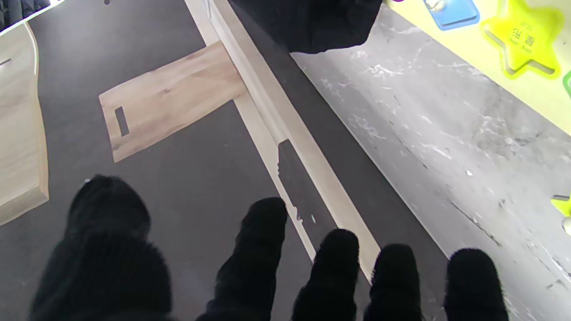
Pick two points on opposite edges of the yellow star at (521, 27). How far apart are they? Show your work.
Real size ≈ 3.7 cm
Endpoints: (518, 76), (524, 1)
Size in pixels = √((524 − 518)² + (76 − 1)²) = 75 px
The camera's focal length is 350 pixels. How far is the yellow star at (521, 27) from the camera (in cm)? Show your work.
Depth = focal length × real size / size in pixels = 350 × 3.7 / 75 = 17.3 cm
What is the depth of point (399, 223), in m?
0.477
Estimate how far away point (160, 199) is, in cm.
62.9
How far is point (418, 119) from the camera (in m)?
0.300
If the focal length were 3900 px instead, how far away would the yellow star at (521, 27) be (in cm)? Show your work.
Depth = focal length × real size / size in pixels = 3900 × 3.7 / 75 = 192.4 cm
